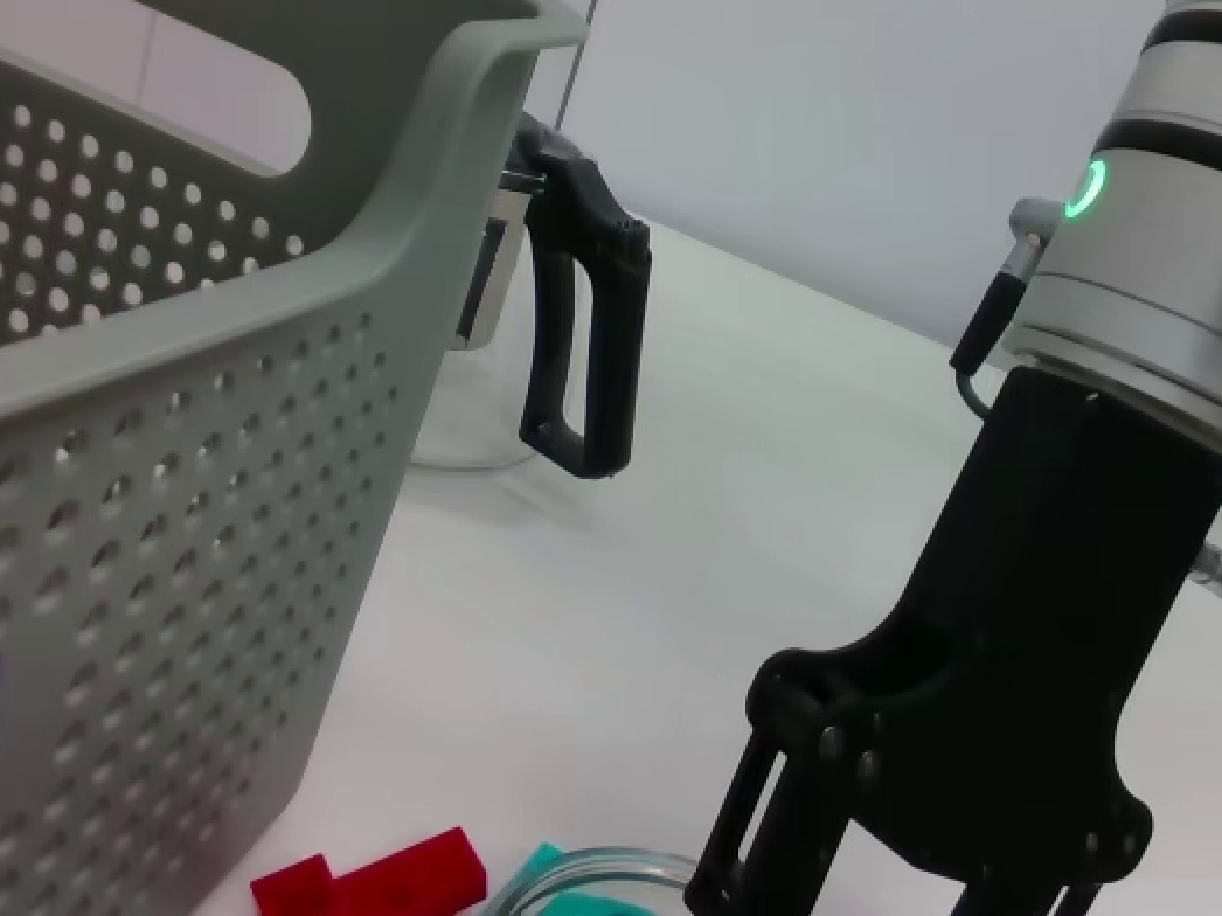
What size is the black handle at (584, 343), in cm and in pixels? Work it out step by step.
Physical size: about 10.9 cm
Opposite edges: (580, 477), (591, 162)
Size in the image = sqrt((591 - 580)^2 + (477 - 162)^2) = 315 px
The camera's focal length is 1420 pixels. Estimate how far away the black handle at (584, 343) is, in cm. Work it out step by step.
Depth = focal length * physical size / size in the image = 1420 * 10.9 / 315 = 49.1 cm
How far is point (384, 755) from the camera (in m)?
0.365
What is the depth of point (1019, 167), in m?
0.834
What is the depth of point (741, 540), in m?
0.539
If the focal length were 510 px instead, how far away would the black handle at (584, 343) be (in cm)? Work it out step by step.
Depth = focal length * physical size / size in the image = 510 * 10.9 / 315 = 17.6 cm
